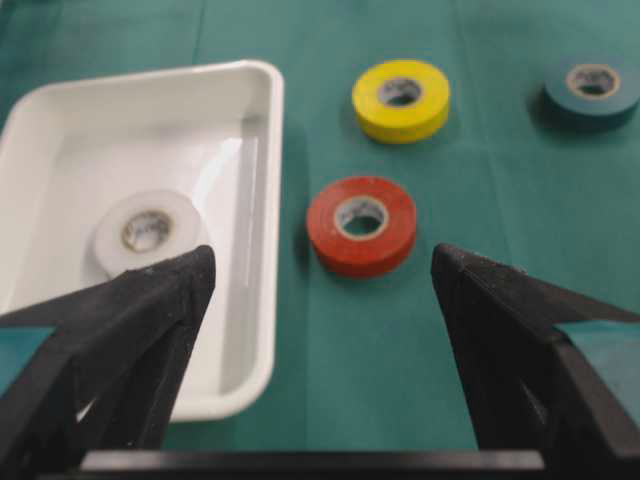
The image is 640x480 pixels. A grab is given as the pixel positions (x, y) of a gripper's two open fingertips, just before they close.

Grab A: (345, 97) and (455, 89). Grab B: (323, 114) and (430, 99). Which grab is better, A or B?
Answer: A

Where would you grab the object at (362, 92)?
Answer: [[344, 108], [458, 101]]

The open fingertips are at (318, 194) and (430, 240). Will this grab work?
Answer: Yes

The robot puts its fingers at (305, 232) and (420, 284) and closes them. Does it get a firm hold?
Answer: No

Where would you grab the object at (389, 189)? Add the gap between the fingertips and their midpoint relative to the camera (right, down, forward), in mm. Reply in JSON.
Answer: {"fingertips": [[302, 240], [424, 227]], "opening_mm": 85, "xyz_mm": [35, 0, 439]}

